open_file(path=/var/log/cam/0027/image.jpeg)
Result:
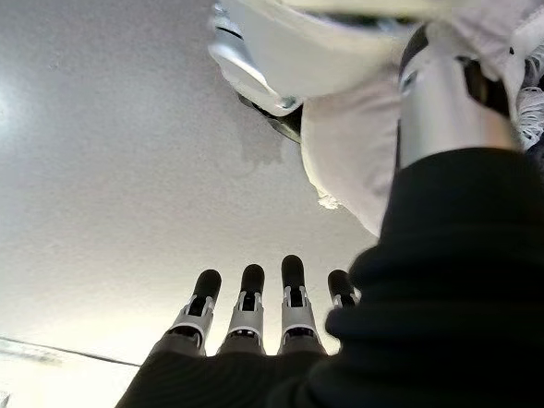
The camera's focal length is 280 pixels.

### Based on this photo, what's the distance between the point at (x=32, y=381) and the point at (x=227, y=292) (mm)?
Around 421 millimeters

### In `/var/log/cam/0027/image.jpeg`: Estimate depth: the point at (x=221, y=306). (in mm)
Around 580 millimeters

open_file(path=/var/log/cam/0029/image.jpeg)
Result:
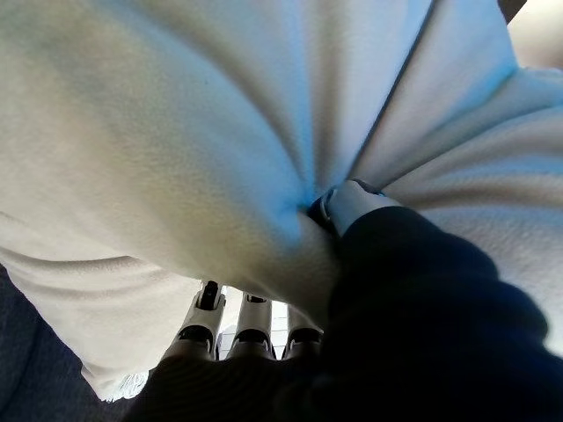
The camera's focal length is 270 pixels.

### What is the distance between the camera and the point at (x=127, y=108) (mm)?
Around 82 millimeters

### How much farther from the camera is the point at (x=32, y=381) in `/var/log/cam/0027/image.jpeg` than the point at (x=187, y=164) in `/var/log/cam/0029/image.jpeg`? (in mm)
475 millimeters

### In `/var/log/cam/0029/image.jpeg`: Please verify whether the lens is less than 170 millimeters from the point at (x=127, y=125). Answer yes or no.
Yes

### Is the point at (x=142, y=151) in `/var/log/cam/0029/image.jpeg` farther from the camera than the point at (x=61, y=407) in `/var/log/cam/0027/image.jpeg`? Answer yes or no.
No

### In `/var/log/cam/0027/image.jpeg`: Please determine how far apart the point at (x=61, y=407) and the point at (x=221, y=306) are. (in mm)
Around 349 millimeters

